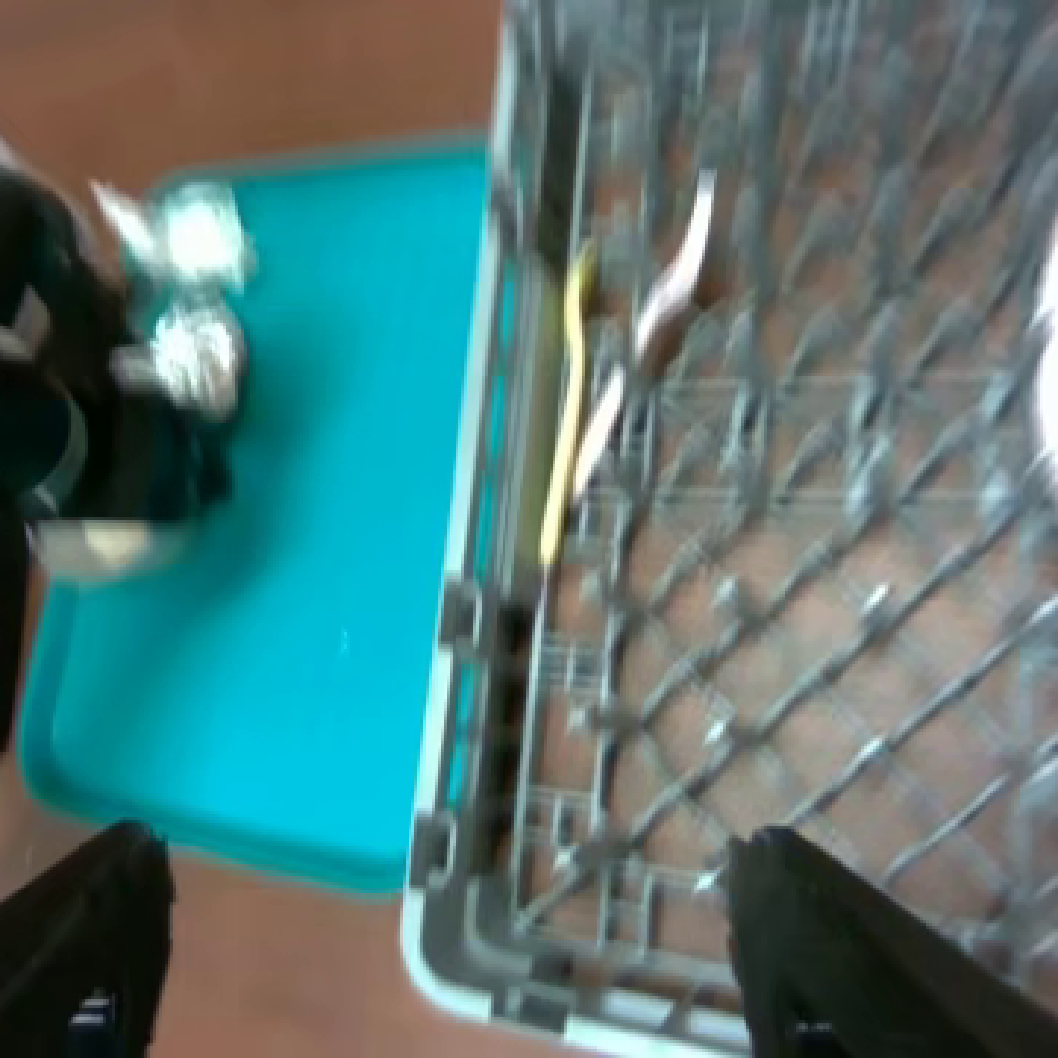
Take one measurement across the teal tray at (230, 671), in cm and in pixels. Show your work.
True span ~ 41.8 cm
Edge pixels: (206, 849), (291, 169)
Span in the image = sqrt((291 - 206)**2 + (849 - 169)**2) = 685 px
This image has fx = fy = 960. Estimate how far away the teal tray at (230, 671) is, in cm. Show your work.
Depth = focal length * true span / span in the image = 960 * 41.8 / 685 = 58.6 cm
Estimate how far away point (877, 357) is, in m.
0.431
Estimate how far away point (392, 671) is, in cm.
50.7
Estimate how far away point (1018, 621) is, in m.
0.387
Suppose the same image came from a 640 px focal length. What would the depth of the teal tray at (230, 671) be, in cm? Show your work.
Depth = focal length * true span / span in the image = 640 * 41.8 / 685 = 39.1 cm
